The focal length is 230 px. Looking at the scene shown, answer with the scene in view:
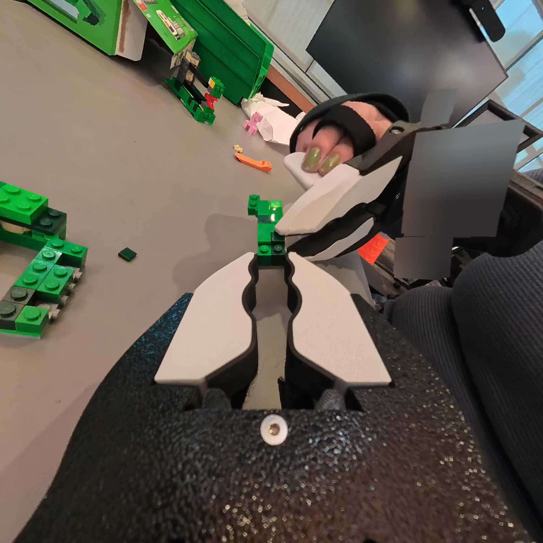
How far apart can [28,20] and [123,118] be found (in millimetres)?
153

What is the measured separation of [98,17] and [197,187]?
0.838 feet

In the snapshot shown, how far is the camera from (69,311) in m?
0.120

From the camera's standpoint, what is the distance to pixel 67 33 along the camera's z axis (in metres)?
0.283

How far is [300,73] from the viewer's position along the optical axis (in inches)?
128.80

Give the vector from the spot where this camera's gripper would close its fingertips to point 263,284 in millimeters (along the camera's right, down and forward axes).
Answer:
(-8, 22, 79)

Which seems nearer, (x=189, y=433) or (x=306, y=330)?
(x=189, y=433)

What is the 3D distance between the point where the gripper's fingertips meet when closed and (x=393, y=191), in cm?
10.7

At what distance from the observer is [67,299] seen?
4.83 inches

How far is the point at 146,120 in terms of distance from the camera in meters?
0.273

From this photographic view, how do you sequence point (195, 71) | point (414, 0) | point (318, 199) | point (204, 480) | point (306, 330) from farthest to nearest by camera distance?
point (414, 0) > point (195, 71) > point (318, 199) > point (306, 330) > point (204, 480)

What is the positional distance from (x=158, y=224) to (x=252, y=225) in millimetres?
112

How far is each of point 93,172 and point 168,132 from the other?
142mm

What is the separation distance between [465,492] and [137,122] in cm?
35.8

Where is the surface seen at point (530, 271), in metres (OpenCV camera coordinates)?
(0.219, 0.000, 0.192)

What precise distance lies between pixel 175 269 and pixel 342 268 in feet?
0.846

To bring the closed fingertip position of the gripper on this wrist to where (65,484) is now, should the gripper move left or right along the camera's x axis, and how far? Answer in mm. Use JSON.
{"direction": "left", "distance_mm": 40}

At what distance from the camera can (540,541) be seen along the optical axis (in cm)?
15.2

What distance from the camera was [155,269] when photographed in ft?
0.540

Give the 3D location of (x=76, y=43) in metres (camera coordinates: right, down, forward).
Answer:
(-0.242, -0.283, 0.282)

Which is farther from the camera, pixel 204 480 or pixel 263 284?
pixel 263 284

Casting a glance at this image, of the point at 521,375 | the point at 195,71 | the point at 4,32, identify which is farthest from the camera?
the point at 195,71

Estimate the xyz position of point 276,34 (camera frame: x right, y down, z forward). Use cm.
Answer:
(7.0, -318.4, 306.6)

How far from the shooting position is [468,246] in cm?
17.7

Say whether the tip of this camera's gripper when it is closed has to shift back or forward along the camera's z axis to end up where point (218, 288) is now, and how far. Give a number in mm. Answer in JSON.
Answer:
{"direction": "back", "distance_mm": 47}

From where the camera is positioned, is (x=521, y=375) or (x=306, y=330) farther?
(x=521, y=375)

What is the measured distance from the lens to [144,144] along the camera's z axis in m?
0.243
